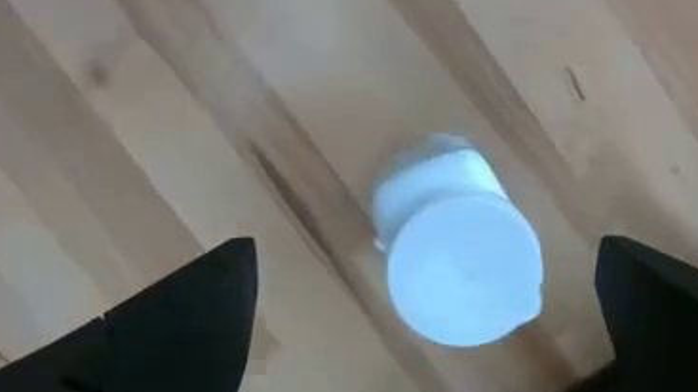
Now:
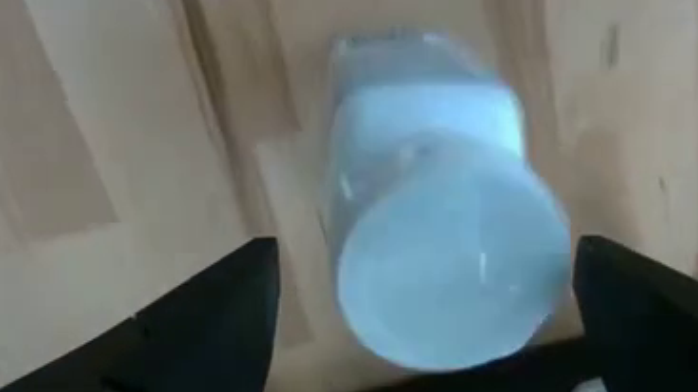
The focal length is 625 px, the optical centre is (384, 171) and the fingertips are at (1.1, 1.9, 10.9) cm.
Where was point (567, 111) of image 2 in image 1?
[567, 145]
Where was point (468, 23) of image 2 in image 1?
[462, 115]
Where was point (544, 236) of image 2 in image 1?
[518, 235]
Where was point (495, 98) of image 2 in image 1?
[466, 155]
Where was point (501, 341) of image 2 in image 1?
[516, 305]
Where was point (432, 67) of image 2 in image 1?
[425, 152]
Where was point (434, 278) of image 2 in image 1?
[453, 277]
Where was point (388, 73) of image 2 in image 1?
[396, 168]
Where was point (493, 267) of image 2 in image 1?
[490, 266]
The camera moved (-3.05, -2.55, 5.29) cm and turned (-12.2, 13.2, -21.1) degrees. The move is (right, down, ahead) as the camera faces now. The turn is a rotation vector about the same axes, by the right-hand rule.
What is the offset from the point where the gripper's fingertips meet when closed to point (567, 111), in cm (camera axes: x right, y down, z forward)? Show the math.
Match in image 1: (567, 145)
Lens distortion: small
With the camera's turn undone = (567, 145) rotated by (12.2, -13.2, 21.1) degrees = (444, 56)
Disparity in x = 444 - 567 = -123 px
Pixels from centre = 444 - 384 = 60 px
Depth = (focal length * move right - pixels from centre * move ahead) / disparity = (625 * (-3.05) - 60 * 5.29) / (-123) = (-1906.25 - 317.4) / (-123) = -2223.65 / (-123) = 18.1 cm
Right of the camera = (x - centre x) * depth / focal length = (567 - 384) * 18.1 / 625 = 5.3 cm
Down from the camera = (y - centre y) * depth / focal length = (111 - 171) * 18.1 / 625 = -1.7 cm
From the fingertips = (right, down, depth) - fingertips = (5.3, -1.7, 18.1) - (1.1, 1.9, 10.9) = (4.2, -3.6, 7.2) cm
Between the fingers? no
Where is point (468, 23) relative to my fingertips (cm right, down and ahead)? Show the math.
Match in image 1: (462, 115)
Lens distortion: small
With the camera's turn undone = (462, 115) rotated by (12.2, -13.2, 21.1) degrees = (361, -14)
Disparity in x = 361 - 468 = -107 px
Pixels from centre = 361 - 384 = -23 px
Depth = (focal length * move right - pixels from centre * move ahead) / disparity = (625 * (-3.05) - (-23) * 5.29) / (-107) = (-1906.25 - (-121.67)) / (-107) = -1784.58 / (-107) = 16.7 cm
Right of the camera = (x - centre x) * depth / focal length = (468 - 384) * 16.7 / 625 = 2.2 cm
Down from the camera = (y - centre y) * depth / focal length = (23 - 171) * 16.7 / 625 = -4.0 cm
From the fingertips = (right, down, depth) - fingertips = (2.2, -4.0, 16.7) - (1.1, 1.9, 10.9) = (1.1, -5.9, 5.8) cm
Between the fingers? no
